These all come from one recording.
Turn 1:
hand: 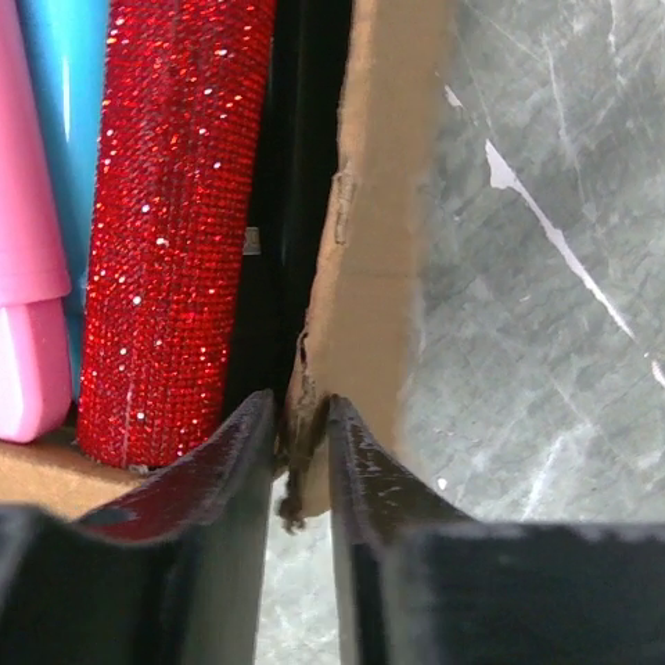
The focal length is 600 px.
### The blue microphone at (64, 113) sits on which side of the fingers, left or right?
left

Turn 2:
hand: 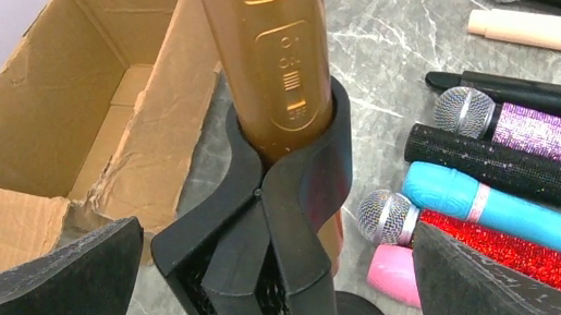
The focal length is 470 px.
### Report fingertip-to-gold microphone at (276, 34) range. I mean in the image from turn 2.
0.060m

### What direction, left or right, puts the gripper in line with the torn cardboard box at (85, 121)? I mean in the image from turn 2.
left

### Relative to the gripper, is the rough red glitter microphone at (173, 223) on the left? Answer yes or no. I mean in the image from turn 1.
yes

